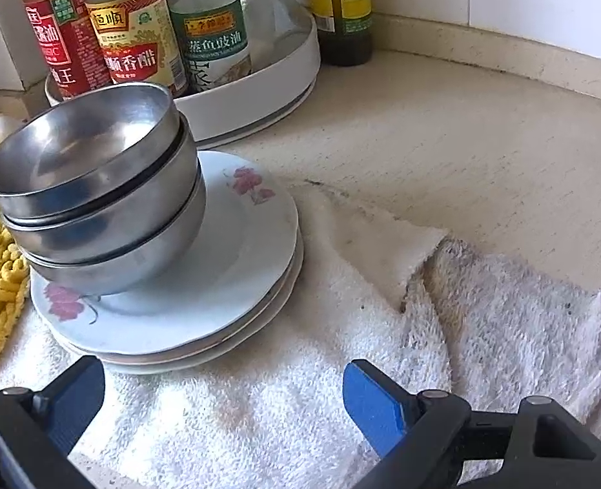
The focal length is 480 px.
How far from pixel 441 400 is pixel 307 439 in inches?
5.66

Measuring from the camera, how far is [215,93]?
380 mm

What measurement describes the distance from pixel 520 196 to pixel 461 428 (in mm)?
308

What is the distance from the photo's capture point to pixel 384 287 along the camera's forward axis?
283 mm

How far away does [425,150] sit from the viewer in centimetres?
39.5

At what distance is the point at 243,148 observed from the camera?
0.416m

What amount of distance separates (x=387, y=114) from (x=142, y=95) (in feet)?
0.841

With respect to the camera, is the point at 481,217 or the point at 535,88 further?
the point at 535,88

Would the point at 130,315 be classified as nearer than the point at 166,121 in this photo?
No

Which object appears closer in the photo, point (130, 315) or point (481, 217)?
point (130, 315)

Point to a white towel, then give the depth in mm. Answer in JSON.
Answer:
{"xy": [381, 322], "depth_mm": 263}

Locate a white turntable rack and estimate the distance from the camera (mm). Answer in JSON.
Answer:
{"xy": [257, 90], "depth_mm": 401}

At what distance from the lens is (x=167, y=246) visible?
23.7 cm

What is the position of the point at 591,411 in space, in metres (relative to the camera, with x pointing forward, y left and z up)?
(0.209, -0.157, -0.084)

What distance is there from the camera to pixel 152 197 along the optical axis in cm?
21.9

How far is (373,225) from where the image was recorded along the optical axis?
0.330 metres

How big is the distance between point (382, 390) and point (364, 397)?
0.012 meters

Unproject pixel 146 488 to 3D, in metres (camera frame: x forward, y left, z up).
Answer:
(0.209, 0.073, -0.122)

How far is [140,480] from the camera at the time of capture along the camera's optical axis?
0.694ft
